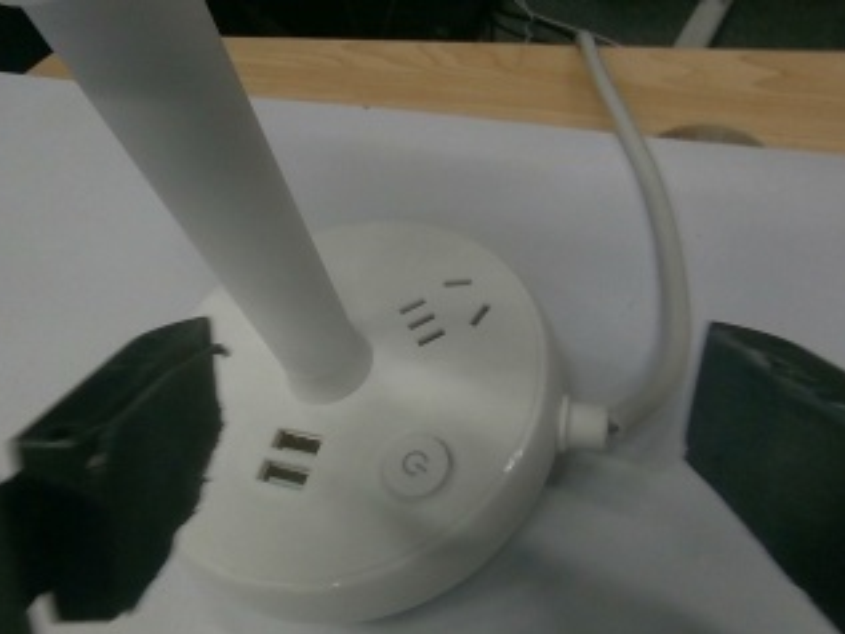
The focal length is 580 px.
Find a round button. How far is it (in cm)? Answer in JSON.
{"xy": [417, 459], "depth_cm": 13.2}
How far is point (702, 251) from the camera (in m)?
0.185
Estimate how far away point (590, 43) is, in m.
0.274
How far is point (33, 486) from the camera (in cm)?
6.2
